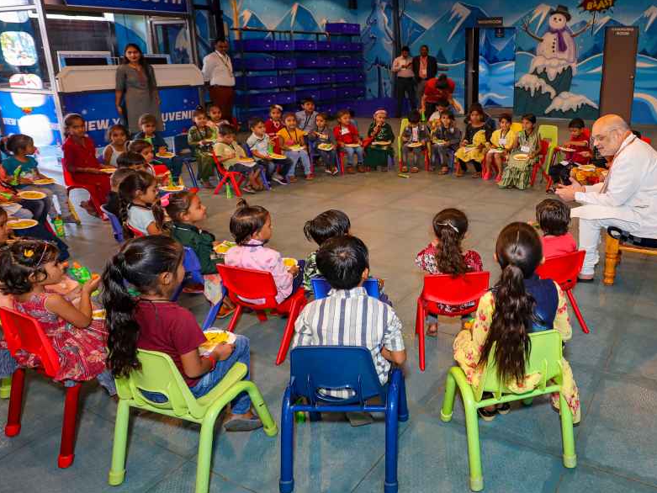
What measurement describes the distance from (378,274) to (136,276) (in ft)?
8.71

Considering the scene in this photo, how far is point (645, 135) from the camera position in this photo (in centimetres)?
1053

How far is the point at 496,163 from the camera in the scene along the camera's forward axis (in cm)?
735

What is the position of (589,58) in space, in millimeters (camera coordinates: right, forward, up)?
(5709, 11940, 4119)

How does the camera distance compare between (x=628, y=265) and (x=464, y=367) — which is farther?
(x=628, y=265)

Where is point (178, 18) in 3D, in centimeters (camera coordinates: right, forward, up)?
(-276, 987, 420)

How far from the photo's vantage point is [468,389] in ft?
7.06

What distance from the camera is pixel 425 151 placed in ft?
26.7

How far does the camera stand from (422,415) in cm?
261

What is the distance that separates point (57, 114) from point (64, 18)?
2508 mm

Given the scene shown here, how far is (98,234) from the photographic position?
5.65 metres

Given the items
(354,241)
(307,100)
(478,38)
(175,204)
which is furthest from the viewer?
(478,38)

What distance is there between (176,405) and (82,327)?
0.67 metres

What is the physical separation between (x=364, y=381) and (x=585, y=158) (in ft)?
18.2

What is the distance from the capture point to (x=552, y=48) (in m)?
12.3

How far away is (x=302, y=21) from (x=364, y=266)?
13401 mm

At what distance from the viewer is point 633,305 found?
3.66 m

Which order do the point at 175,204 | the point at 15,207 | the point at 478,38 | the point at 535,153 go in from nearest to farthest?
the point at 175,204, the point at 15,207, the point at 535,153, the point at 478,38

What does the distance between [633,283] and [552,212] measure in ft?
3.94

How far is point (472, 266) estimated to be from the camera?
3.02 m

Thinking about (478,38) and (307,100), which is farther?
(478,38)

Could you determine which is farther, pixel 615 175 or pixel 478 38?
pixel 478 38

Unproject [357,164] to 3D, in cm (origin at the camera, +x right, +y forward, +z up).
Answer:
(45, 831, 126)
